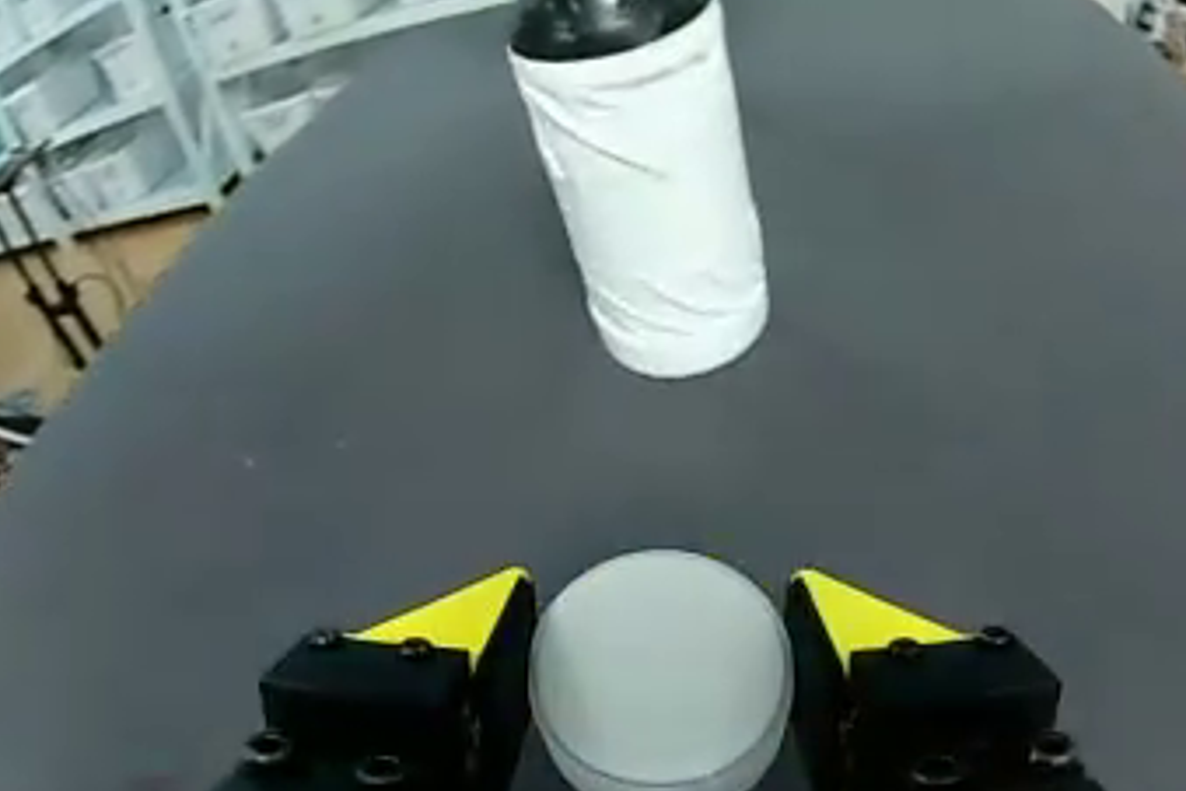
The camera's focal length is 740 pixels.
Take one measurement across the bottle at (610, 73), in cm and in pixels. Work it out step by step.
Real size ≈ 6.0 cm
Opposite edges: (518, 81), (730, 64)
Size in the image = √((730 - 518)² + (81 - 64)²) = 213 px
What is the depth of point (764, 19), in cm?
55.8
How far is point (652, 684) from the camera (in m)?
0.090
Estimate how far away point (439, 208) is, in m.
0.395
